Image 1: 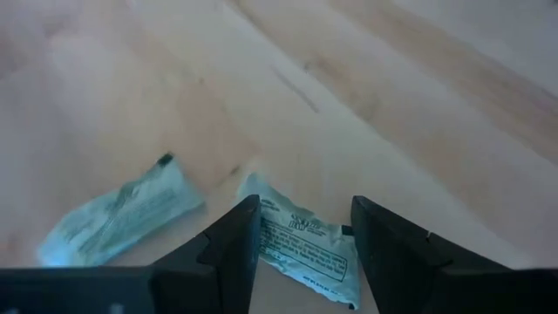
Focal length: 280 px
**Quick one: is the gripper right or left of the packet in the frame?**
right

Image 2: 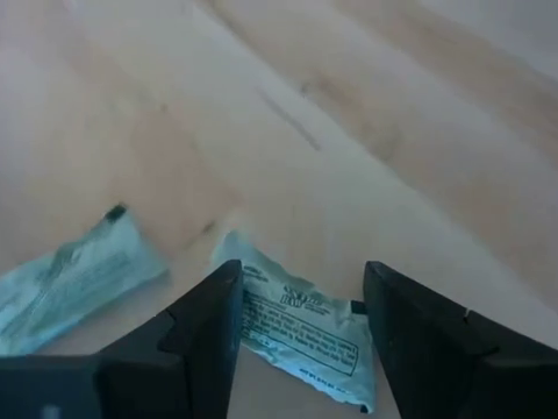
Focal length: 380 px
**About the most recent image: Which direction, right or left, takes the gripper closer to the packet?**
left

